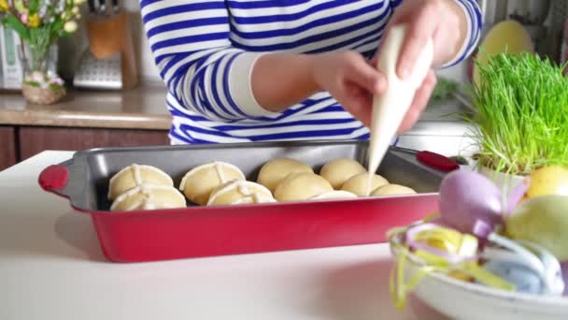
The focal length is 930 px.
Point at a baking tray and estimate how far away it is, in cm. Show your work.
Pixel: (238, 219)
Endpoints: (48, 191), (434, 202)
Size in the image = √((434 - 48)² + (202 - 191)²) = 386 px
Actual size ≈ 37.2 cm
Depth = focal length · actual size / size in the image = 930 · 37.2 / 386 = 89.6 cm
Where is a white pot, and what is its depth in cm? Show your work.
Pixel: (502, 179)
Endpoints: (479, 170), (518, 184)
Size in the image = √((518 - 479)² + (184 - 170)²) = 41 px
Actual size ≈ 3.9 cm
Depth = focal length · actual size / size in the image = 930 · 3.9 / 41 = 88.5 cm
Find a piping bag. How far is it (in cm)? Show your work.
Pixel: (393, 94)
Endpoints: (367, 193), (406, 26)
Size in the image = √((406 - 367)² + (193 - 26)²) = 171 px
Actual size ≈ 16.4 cm
Depth = focal length · actual size / size in the image = 930 · 16.4 / 171 = 89.2 cm
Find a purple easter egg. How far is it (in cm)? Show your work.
Pixel: (470, 202)
Endpoints: (445, 178), (493, 225)
Size in the image = √((493 - 445)² + (225 - 178)²) = 67 px
Actual size ≈ 5.6 cm
Depth = focal length · actual size / size in the image = 930 · 5.6 / 67 = 77.7 cm
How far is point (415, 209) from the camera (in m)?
0.92
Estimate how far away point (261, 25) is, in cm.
121.2
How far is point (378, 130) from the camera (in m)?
0.90
